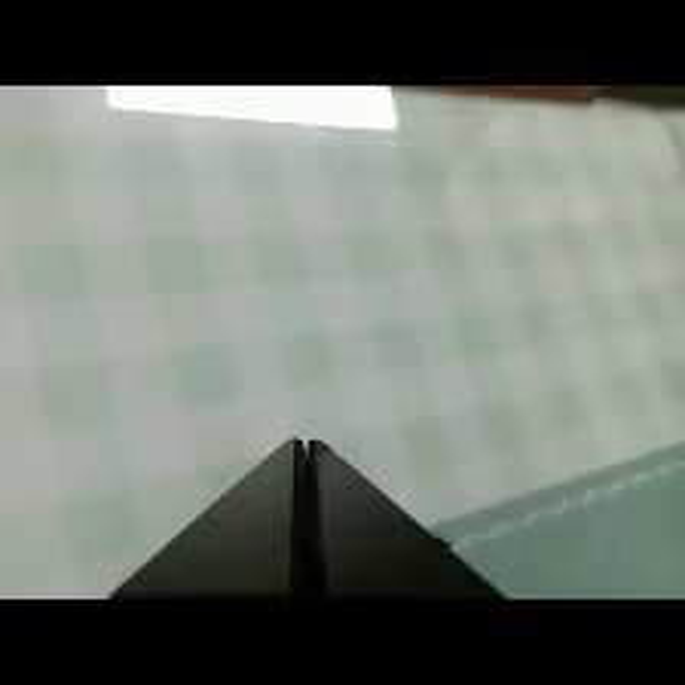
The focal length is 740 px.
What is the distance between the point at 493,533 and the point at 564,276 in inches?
9.57

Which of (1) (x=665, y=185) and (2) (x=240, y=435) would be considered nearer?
(2) (x=240, y=435)

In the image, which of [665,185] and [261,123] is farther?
[665,185]

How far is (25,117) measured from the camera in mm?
443

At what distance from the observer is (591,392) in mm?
615

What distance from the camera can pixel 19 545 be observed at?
0.377 metres

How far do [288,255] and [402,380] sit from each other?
120 mm

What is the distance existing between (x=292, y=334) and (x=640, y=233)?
0.409m

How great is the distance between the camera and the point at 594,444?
1.969ft

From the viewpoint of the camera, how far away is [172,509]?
42.0 centimetres

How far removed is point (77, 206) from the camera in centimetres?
44.3

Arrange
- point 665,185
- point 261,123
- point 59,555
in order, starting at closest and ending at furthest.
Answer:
point 59,555, point 261,123, point 665,185

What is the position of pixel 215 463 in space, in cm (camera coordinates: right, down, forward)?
(-6.2, 6.5, 44.0)

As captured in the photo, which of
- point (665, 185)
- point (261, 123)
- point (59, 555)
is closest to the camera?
point (59, 555)

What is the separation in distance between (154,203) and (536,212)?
1.135ft

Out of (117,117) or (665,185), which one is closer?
(117,117)

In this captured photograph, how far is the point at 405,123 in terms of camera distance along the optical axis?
59.7cm

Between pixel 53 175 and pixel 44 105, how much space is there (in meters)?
0.048

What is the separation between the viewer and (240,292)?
481 millimetres

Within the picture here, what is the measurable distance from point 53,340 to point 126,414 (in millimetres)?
58

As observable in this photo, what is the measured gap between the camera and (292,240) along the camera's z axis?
0.512 meters

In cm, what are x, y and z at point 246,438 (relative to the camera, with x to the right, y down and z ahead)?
(-4.5, 5.2, 45.4)

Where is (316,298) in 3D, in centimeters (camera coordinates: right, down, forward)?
(-0.2, -3.9, 50.9)
